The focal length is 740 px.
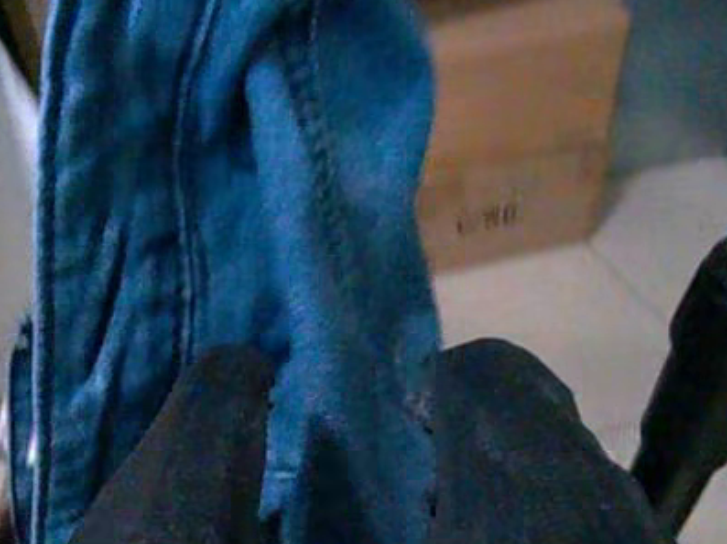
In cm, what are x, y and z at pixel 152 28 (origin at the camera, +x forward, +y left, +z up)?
(13.7, 3.9, 4.5)

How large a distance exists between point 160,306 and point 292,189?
0.039 metres

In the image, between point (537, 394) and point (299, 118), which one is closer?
point (537, 394)

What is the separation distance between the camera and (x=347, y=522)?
4.90 inches

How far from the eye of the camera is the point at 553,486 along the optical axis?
0.222ft

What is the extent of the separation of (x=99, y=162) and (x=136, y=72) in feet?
0.060

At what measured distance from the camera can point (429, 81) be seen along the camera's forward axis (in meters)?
0.182

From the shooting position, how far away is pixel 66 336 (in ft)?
0.486

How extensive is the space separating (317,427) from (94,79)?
0.247 ft

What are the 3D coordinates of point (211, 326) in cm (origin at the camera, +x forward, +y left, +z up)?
(15.4, 3.2, -1.2)

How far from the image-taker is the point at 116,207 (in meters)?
0.146

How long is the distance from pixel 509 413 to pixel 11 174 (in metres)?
0.518

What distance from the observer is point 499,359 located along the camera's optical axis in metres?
0.089

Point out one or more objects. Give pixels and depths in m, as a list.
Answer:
- denim (326, 323): 0.136 m

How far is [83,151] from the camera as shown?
13.8 centimetres

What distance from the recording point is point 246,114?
152 millimetres

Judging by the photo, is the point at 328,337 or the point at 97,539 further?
the point at 328,337
